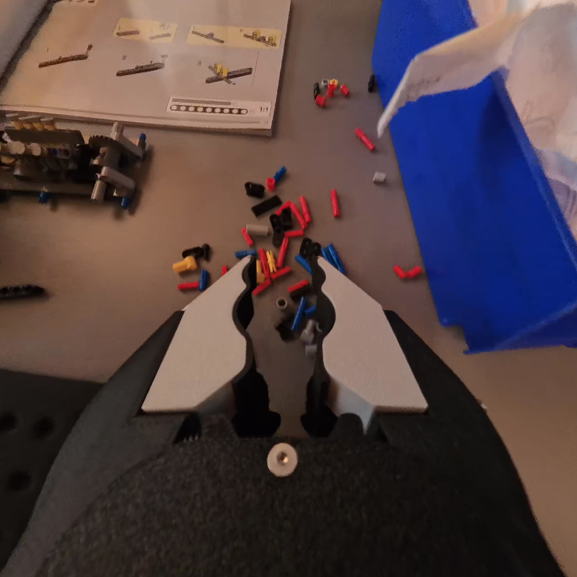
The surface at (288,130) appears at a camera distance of 0.23 m.
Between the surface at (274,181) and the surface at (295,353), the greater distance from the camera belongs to the surface at (274,181).
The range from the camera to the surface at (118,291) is 0.18 m.
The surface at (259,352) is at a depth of 0.17 m.
